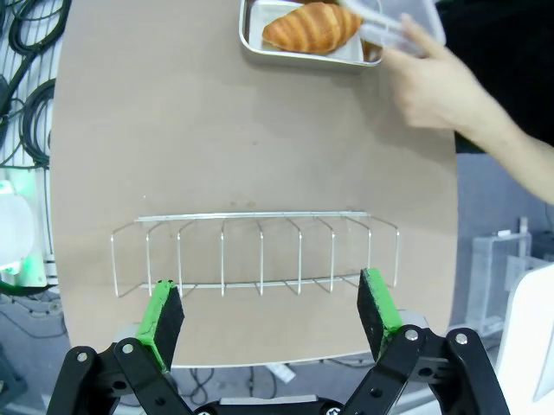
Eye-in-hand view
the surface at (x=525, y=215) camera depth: 147.0 centimetres
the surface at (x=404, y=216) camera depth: 42.1 centimetres
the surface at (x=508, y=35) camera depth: 34.3 centimetres
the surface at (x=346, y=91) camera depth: 40.1 centimetres
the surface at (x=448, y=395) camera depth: 8.1 centimetres
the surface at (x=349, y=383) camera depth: 140.2 centimetres
